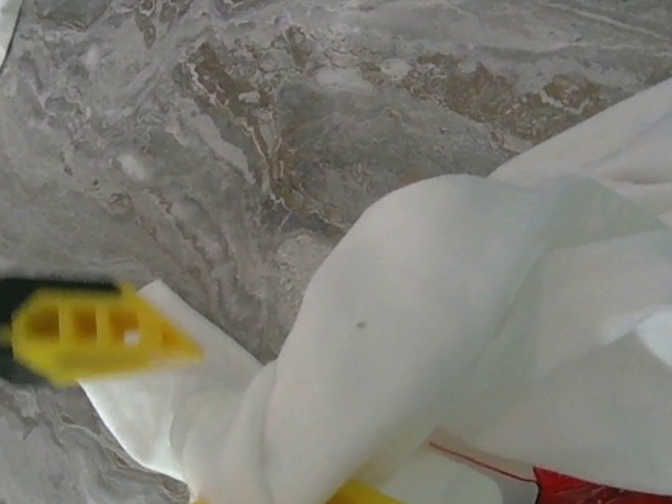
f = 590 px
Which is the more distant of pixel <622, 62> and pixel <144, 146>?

pixel <144, 146>

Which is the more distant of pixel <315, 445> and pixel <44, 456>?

pixel <44, 456>

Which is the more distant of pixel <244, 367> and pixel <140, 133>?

pixel <140, 133>

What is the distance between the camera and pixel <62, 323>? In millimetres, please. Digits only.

175

